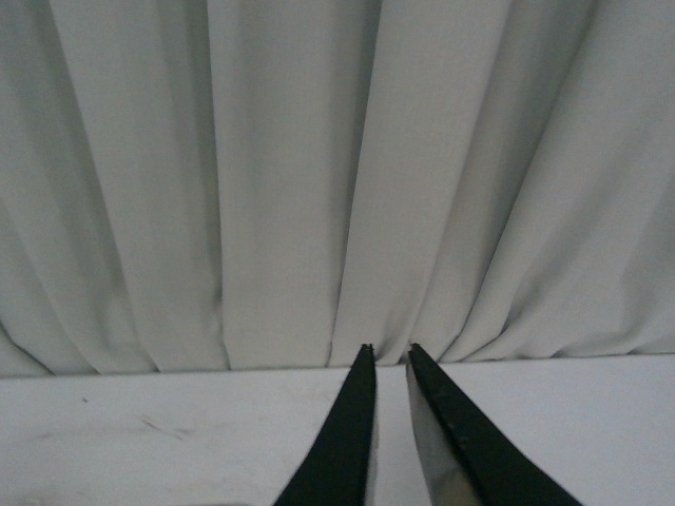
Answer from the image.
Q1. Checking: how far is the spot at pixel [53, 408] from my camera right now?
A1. Estimated at 38.5 cm.

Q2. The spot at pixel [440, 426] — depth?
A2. Close to 7.6 cm.

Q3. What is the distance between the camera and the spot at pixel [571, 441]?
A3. Around 38.5 cm.

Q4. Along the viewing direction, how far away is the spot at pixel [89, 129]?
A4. Roughly 25.9 cm from the viewpoint.

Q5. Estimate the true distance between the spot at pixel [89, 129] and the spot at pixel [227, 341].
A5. roughly 21.4 cm

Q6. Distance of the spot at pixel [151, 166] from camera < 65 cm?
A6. Yes.

